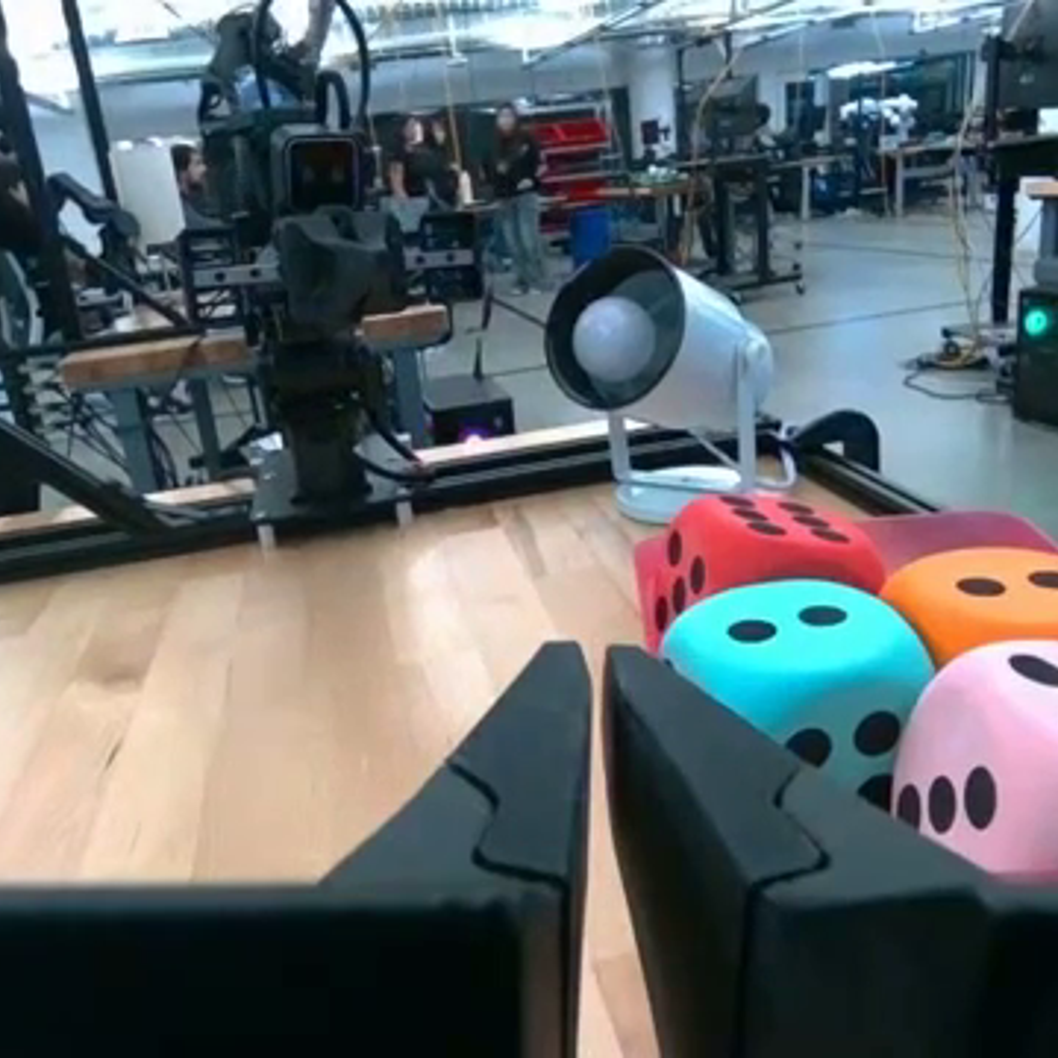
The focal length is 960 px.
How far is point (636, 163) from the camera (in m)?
5.167
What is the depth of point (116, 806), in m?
0.426
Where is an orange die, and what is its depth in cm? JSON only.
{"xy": [977, 598], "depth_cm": 34.1}
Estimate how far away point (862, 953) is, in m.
0.047
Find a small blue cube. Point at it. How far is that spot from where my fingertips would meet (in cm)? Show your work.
Where the fingertips would meet: at (606, 684), depth ~ 10.9 cm
Small blue cube: at (800, 650), depth ~ 32.0 cm
Forward = object depth - fingertip depth = 32.0 - 10.9 = 21.1 cm
Right of the fingertips ~ 8.6 cm
Down from the fingertips ~ 2.5 cm
Straight-line distance = sqrt(forward**2 + right**2 + down**2) = sqrt(21.1**2 + 8.6**2 + 2.5**2) = 22.9 cm
